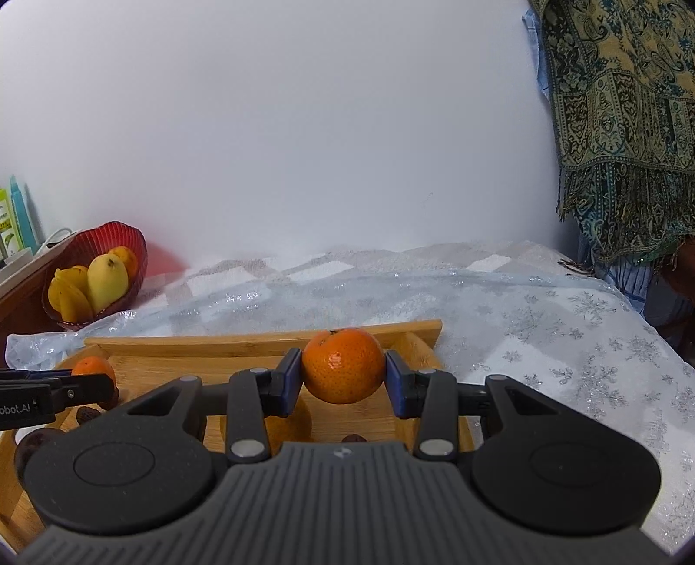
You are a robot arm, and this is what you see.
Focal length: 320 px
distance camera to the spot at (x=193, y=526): 3.4 centimetres
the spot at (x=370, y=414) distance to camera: 19.8 centimetres
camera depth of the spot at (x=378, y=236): 54.5 centimetres
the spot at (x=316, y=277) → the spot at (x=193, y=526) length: 40.8 centimetres
